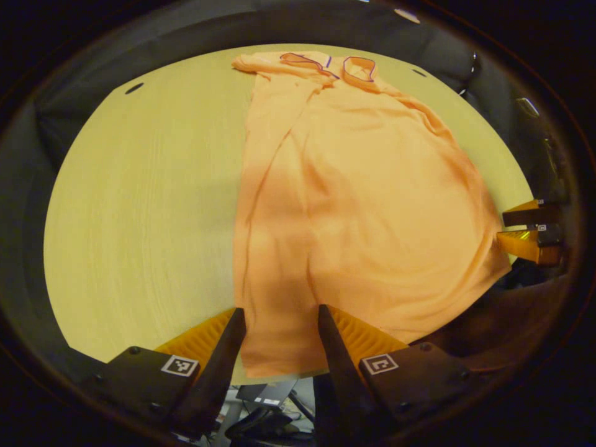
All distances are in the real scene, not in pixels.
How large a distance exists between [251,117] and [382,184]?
15.2 cm

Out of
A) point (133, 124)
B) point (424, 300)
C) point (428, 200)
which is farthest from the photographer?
point (133, 124)

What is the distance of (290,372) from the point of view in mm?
112

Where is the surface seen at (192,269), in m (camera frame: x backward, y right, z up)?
(-0.128, -0.077, -0.038)

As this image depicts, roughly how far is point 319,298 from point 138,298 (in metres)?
0.149

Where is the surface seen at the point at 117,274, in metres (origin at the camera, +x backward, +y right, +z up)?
(-0.118, -0.163, -0.052)

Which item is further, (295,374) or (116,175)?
(116,175)

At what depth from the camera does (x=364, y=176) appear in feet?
0.537

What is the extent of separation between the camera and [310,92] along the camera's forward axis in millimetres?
200

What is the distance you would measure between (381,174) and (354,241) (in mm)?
79

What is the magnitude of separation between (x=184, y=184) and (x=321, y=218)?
0.122 meters

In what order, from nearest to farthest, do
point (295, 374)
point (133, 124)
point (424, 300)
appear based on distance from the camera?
point (295, 374) → point (424, 300) → point (133, 124)

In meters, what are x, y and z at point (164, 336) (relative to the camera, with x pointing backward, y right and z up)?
(-0.107, -0.104, -0.104)

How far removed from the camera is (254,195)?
0.150 m

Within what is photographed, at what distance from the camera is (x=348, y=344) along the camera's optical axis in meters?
0.088

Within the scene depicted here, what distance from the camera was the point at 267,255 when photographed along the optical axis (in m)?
0.138

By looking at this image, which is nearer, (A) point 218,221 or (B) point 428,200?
(A) point 218,221

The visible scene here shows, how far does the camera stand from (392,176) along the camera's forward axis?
6.62 inches

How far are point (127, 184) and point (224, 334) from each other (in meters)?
0.195

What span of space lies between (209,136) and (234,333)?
201 millimetres

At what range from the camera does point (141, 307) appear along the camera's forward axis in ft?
0.366

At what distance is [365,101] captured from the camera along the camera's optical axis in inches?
8.24

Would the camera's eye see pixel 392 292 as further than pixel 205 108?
No
